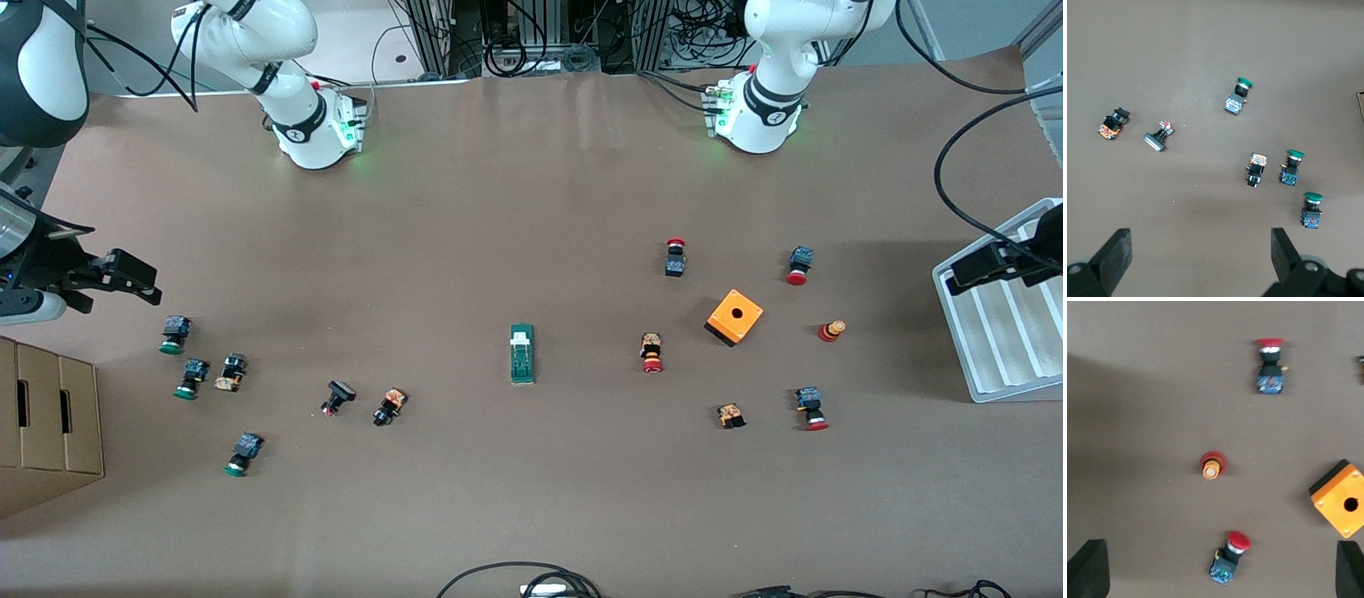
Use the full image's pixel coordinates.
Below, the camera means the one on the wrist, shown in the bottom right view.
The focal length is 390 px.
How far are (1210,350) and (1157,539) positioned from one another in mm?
309

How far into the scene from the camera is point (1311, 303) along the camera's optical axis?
53.7cm

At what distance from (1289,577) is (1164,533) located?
215mm

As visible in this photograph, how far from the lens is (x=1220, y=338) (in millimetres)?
560

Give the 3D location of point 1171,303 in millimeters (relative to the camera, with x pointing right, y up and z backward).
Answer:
(-63, 211, -554)

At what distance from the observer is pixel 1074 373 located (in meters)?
0.590

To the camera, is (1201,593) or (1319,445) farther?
(1201,593)

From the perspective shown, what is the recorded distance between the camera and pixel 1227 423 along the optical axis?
1.927ft

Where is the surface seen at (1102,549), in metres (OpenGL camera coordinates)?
(-0.042, -0.037, -0.154)

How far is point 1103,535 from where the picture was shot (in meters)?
0.646

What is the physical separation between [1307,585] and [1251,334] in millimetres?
412

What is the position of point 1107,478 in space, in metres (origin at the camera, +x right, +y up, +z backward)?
(-0.165, -0.044, -0.623)

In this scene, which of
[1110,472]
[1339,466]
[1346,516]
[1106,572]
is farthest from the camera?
[1110,472]

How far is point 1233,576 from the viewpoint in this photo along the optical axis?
0.644m

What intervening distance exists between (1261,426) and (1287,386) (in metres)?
0.072

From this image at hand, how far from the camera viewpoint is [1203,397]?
582mm

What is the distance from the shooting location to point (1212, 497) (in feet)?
2.023

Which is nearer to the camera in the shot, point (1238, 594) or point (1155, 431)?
point (1155, 431)

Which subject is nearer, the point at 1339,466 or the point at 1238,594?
the point at 1339,466

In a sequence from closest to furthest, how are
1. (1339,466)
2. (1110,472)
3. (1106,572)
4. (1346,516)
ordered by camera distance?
(1106,572), (1346,516), (1339,466), (1110,472)

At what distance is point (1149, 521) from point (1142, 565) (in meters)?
0.077

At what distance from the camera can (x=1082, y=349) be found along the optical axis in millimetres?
580
